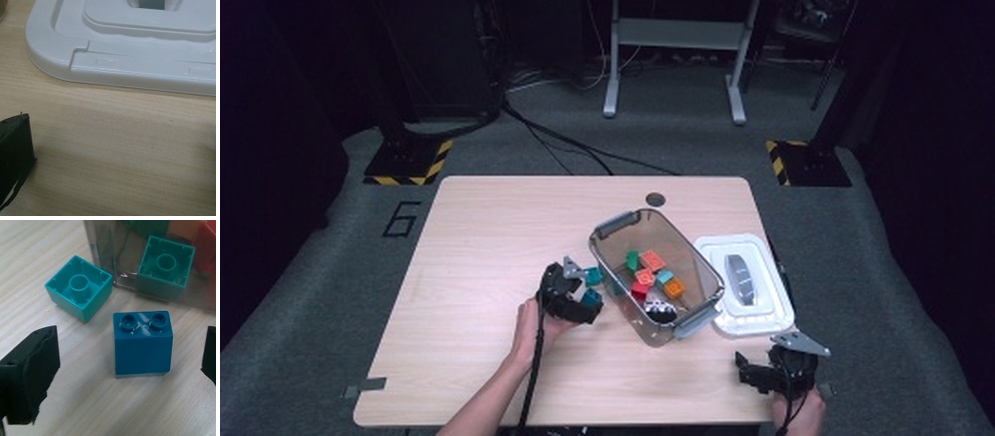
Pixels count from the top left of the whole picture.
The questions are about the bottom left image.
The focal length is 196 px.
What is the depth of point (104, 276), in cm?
13.0
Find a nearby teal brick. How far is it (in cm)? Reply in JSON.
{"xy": [79, 288], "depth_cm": 13.6}
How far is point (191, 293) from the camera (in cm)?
13.3
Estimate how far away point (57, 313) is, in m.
0.14
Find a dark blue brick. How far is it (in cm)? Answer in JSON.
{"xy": [142, 343], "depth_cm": 10.4}
